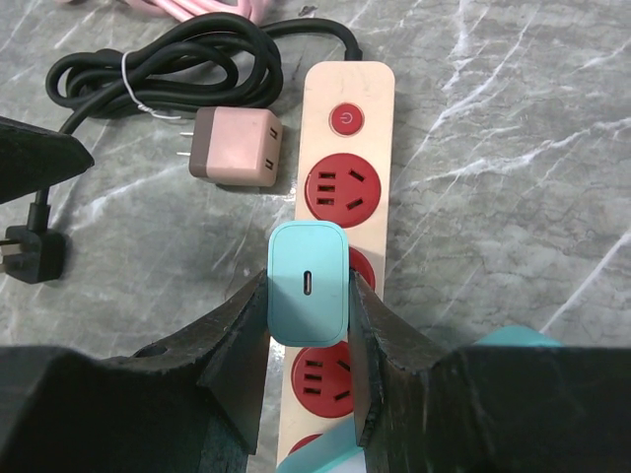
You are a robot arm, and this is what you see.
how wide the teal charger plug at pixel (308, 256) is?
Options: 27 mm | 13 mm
27 mm
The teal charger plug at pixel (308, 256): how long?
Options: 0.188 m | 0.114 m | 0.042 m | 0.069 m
0.042 m
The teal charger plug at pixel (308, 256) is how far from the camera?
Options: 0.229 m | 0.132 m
0.132 m
